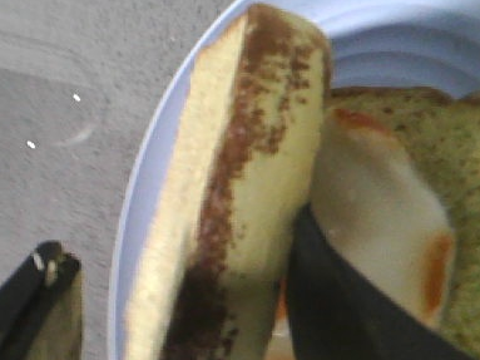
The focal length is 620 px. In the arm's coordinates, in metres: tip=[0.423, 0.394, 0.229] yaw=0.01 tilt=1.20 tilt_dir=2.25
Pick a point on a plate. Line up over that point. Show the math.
Plate: pixel (414, 10)
Spot straight below the gripper: (182, 284)
Error right in the image ≈ 0.000 m
Error up in the image ≈ 0.095 m
Image right, in the arm's axes = (cos(yaw), sin(yaw)) = (cos(0.01), sin(0.01)) = (1.000, 0.010)
Image up, in the arm's axes = (-sin(yaw), cos(yaw)) = (-0.010, 1.000)
Move = error right · image right + error up · image up = 0.000 · (1.000, 0.010) + 0.095 · (-0.010, 1.000) = (-0.001, 0.095) m
Goal = tip + move = (0.423, 0.394) + (-0.001, 0.095) = (0.422, 0.489) m
Length of the move = √((-0.001)² + 0.095²) = 0.095 m
Lined up already (within 0.02 m)? 0.095 ≥ 0.02, so no
